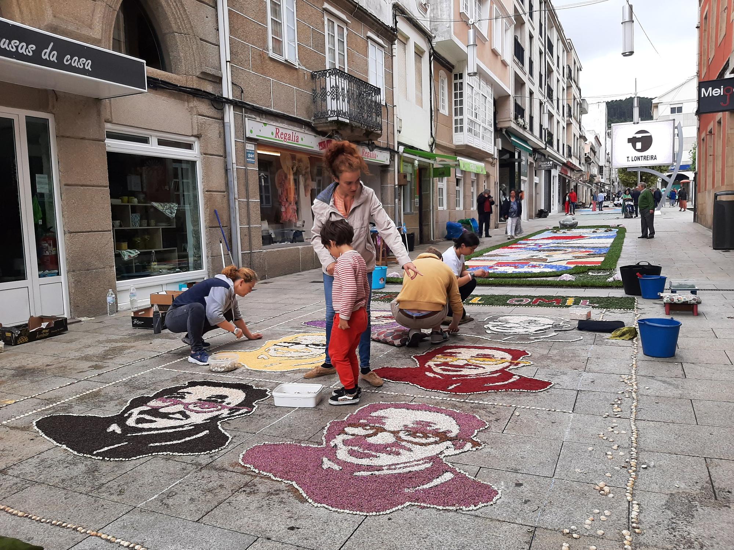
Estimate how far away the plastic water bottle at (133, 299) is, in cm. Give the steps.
Endpoints: (131, 285), (134, 310)
Actual size ≈ 38.9 cm
Apparent size = √((134 − 131)² + (310 − 285)²) = 25 px
Focal length ≈ 560 px
Depth = focal length × actual size ÷ apparent size = 560 × 38.9 ÷ 25 = 871.4 cm
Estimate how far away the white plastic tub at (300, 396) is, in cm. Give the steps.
Endpoints: (272, 394), (321, 395)
Actual size ≈ 37.2 cm
Apparent size = √((321 − 272)² + (395 − 394)²) = 49 px
Depth = focal length × actual size ÷ apparent size = 560 × 37.2 ÷ 49 = 425.1 cm
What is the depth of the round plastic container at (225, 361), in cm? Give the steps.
Endpoints: (208, 362), (238, 361)
Actual size ≈ 28.2 cm
Apparent size = √((238 − 208)² + (362 − 361)²) = 30 px
Depth = focal length × actual size ÷ apparent size = 560 × 28.2 ÷ 30 = 526.4 cm
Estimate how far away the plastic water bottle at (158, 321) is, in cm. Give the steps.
Endpoints: (158, 305), (158, 333)
Actual size ≈ 35.6 cm
Apparent size = 333 − 305 = 28 px
Depth = focal length × actual size ÷ apparent size = 560 × 35.6 ÷ 28 = 712.0 cm
